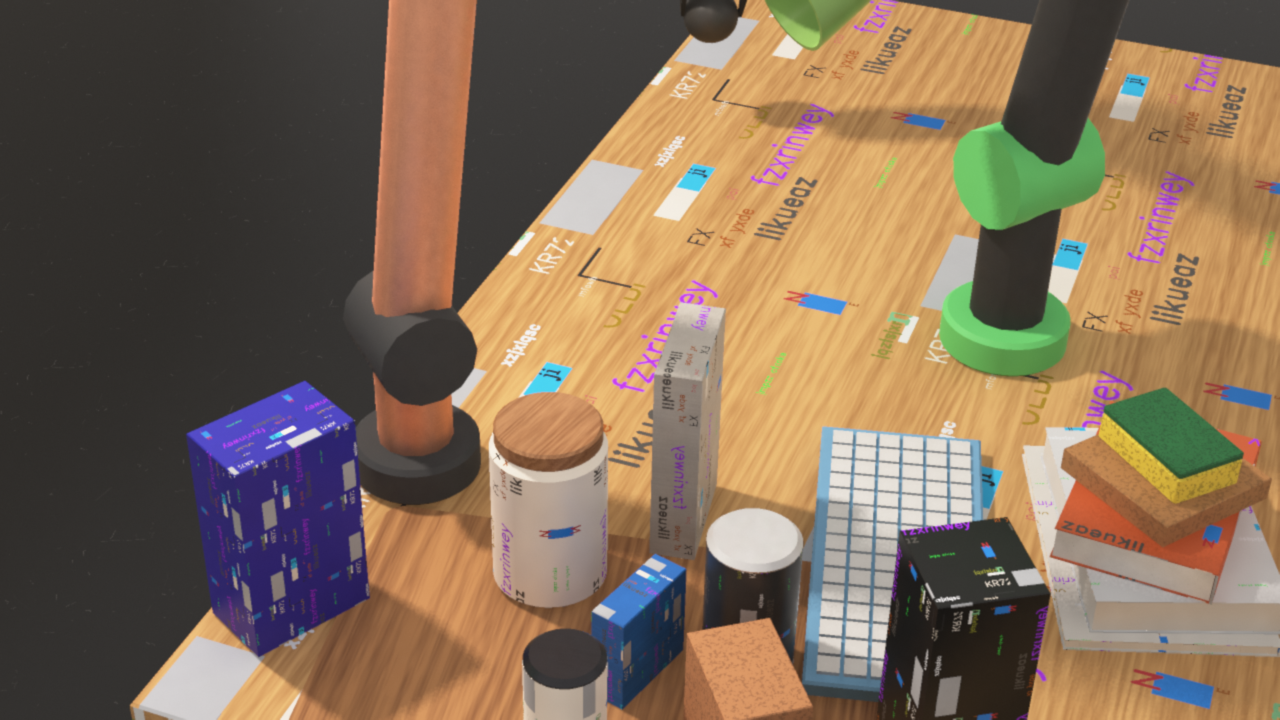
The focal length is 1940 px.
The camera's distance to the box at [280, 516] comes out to 134cm.
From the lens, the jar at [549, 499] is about 137cm away.
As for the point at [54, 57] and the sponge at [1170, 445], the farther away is the point at [54, 57].
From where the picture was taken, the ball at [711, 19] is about 196cm away.
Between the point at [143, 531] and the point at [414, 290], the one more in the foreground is the point at [414, 290].
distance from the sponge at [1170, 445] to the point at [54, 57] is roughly 329cm
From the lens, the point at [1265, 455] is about 160cm away.
